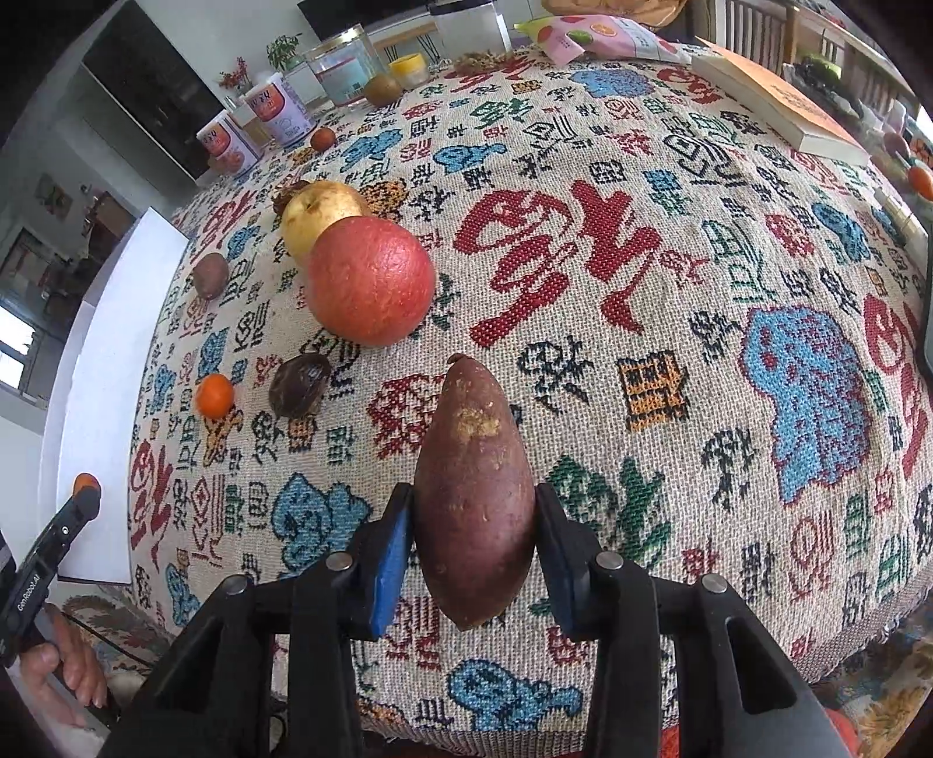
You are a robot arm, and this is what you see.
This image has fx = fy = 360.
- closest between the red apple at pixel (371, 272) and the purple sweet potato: The purple sweet potato
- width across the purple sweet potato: 3.5 centimetres
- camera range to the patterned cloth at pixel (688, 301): 15.1 centimetres
